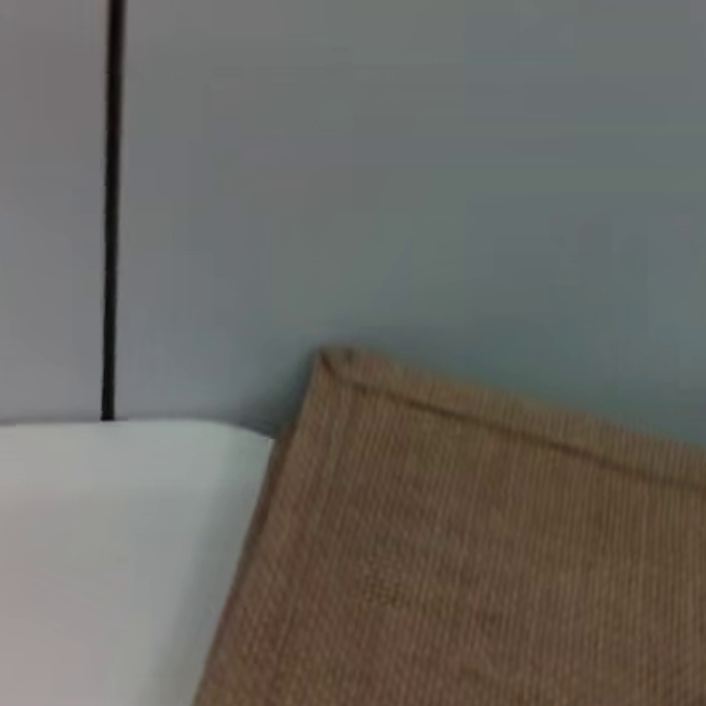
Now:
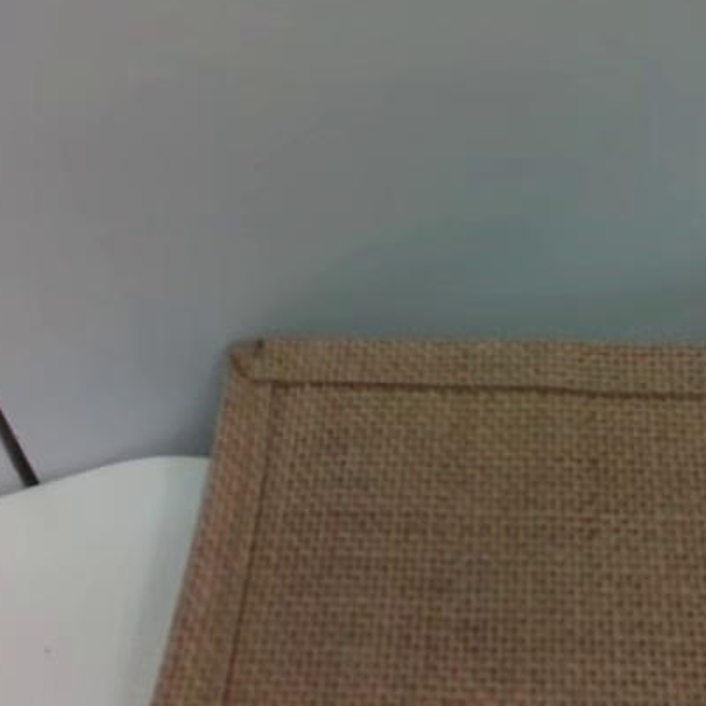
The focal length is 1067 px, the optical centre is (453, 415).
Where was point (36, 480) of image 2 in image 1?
[113, 416]
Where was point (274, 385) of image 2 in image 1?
[355, 388]
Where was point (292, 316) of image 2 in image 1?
[379, 338]
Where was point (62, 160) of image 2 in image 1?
[270, 171]
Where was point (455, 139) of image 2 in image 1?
[559, 240]
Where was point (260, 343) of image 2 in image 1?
[350, 352]
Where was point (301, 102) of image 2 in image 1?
[463, 181]
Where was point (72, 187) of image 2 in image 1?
[267, 192]
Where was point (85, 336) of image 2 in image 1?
[216, 308]
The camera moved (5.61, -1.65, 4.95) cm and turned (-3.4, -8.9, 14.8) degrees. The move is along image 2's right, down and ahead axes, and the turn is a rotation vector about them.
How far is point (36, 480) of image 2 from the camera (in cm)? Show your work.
In image 1: (113, 416)
Lens distortion: small
With the camera's turn undone = (113, 416) rotated by (3.4, 8.9, -14.8) degrees = (290, 417)
Shift in x = 290 - 36 = 254 px
Pixels from centre = 290 - 453 = -163 px
Depth = (focal length × move right - pixels from centre × move ahead) / shift = (1067 × 5.61 - (-163) × 4.95) / 254 = (5985.87 - (-806.85)) / 254 = 6792.72 / 254 = 26.7 cm
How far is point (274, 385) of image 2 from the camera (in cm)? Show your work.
In image 1: (355, 388)
Lens distortion: small
With the camera's turn undone = (355, 388) rotated by (3.4, 8.9, -14.8) degrees = (507, 330)
Shift in x = 507 - 274 = 233 px
Pixels from centre = 507 - 453 = 54 px
Depth = (focal length × move right - pixels from centre × move ahead) / shift = (1067 × 5.61 - 54 × 4.95) / 233 = (5985.87 - 267.3) / 233 = 5718.57 / 233 = 24.5 cm
